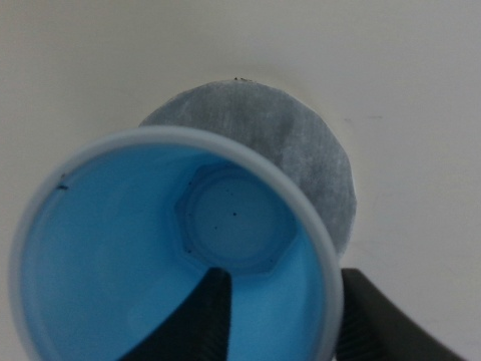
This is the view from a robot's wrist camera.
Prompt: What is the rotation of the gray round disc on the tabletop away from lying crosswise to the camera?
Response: 32 deg

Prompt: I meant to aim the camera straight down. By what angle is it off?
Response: 11 deg

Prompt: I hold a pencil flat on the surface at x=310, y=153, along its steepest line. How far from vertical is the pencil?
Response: 88 deg

